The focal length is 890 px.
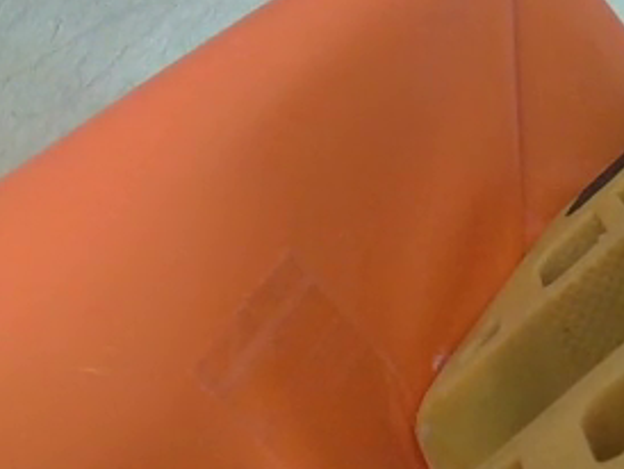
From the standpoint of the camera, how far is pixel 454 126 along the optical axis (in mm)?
112

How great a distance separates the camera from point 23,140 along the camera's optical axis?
24.1 cm

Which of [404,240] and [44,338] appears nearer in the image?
[44,338]

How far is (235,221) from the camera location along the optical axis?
0.096 meters

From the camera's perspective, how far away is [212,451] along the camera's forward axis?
0.090m

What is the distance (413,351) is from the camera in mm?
103

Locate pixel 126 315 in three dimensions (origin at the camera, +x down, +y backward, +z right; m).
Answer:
(0.008, -0.088, -0.019)

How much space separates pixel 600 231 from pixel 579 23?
0.119ft

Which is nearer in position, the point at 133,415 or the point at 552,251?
the point at 133,415

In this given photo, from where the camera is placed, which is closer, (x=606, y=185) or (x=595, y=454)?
(x=595, y=454)

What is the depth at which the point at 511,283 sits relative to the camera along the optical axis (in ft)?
0.362

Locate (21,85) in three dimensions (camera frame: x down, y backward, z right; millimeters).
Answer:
(-41, -243, -79)

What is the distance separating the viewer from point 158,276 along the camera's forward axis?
9.1cm

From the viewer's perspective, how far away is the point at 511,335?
0.325 ft

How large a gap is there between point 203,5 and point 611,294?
0.671ft

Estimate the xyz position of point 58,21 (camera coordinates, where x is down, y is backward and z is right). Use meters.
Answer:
(-0.060, -0.252, -0.072)

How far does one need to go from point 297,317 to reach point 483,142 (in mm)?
36

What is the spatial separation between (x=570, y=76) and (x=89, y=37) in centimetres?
16.8

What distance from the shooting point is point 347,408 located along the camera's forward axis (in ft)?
0.320

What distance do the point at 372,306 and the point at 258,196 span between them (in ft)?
0.059
